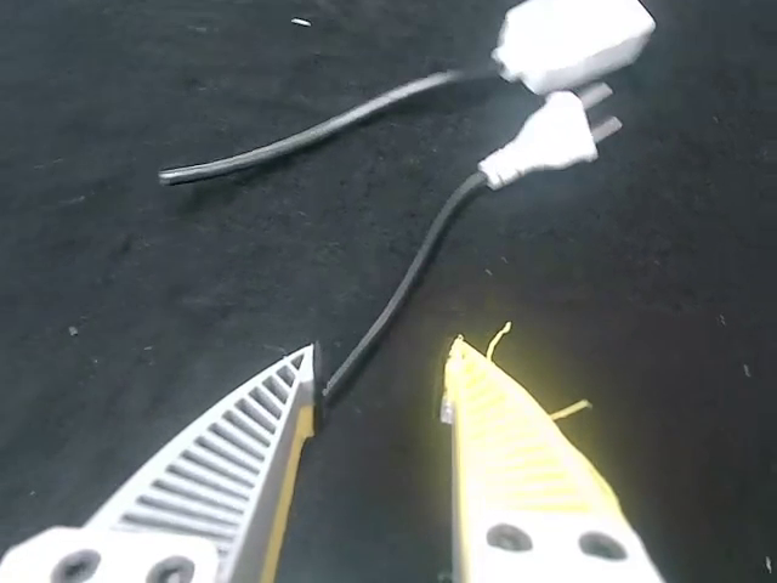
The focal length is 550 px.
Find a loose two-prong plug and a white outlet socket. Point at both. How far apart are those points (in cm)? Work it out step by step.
Loose two-prong plug: at (549, 136), depth ~ 18.7 cm
White outlet socket: at (571, 37), depth ~ 19.7 cm
Offset in the image plane ~ 3.9 cm
Depth offset = 19.7 - 18.7 = 1.0 cm
Straight-line distance = sqrt(offset in the image plane**2 + depth offset**2) = sqrt(3.9**2 + 1.0**2) = 4.0 cm
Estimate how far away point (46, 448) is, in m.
0.151
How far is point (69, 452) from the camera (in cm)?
15.2
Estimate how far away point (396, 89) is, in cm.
20.5
